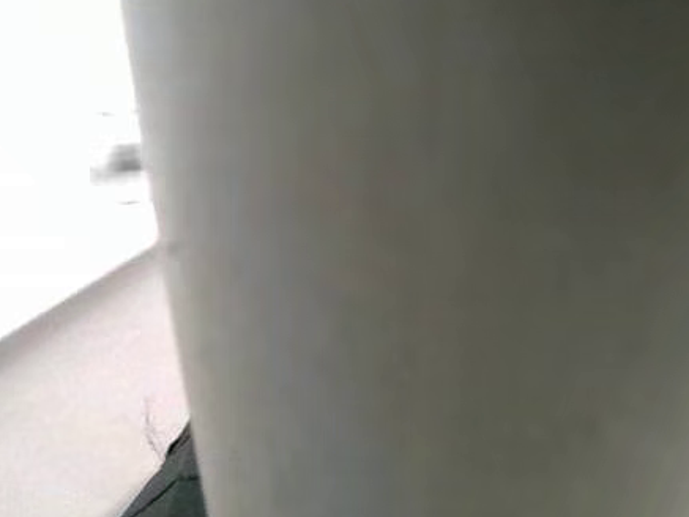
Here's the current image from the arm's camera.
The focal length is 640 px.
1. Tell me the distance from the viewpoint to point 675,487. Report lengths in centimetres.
5.5 cm
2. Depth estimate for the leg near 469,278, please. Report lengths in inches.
1.8 in
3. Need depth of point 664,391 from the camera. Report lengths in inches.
2.0 in
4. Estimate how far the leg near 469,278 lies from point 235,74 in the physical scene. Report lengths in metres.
0.022 m
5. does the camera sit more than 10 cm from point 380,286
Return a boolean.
False
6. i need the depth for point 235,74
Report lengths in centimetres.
4.6 cm
